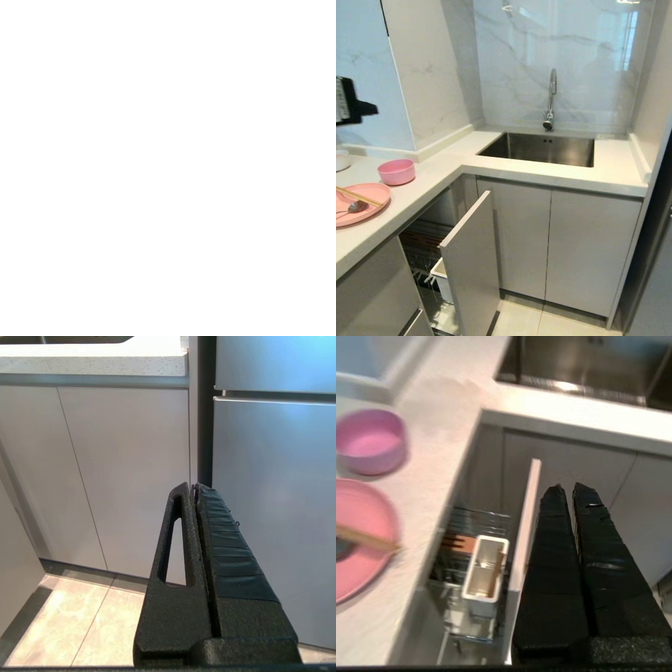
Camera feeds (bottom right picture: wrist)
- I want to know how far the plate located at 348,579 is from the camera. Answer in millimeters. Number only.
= 400
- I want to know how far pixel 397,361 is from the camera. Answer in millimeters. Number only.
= 670
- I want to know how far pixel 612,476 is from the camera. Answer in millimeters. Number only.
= 754
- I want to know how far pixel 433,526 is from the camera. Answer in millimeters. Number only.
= 466
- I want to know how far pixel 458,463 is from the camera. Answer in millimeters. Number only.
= 540
